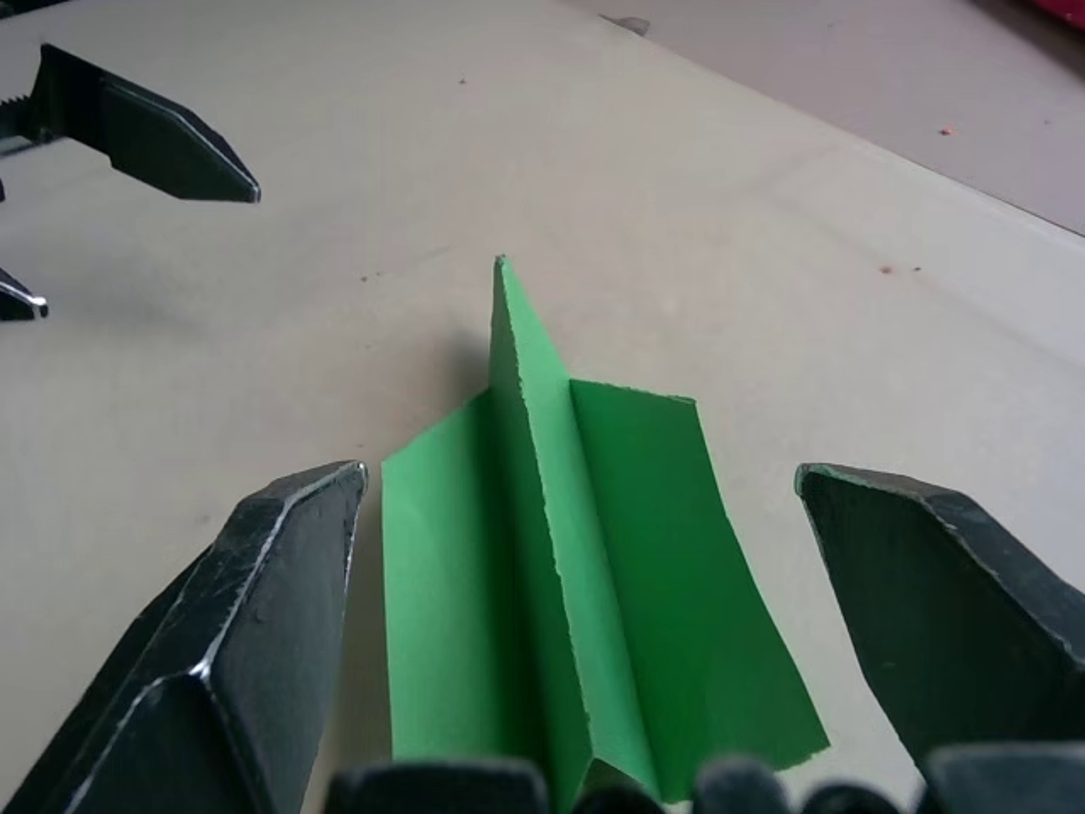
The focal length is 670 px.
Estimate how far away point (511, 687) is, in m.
0.13
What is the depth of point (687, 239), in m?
0.21
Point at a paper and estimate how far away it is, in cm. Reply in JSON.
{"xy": [582, 628], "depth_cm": 12.0}
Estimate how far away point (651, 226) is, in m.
0.22
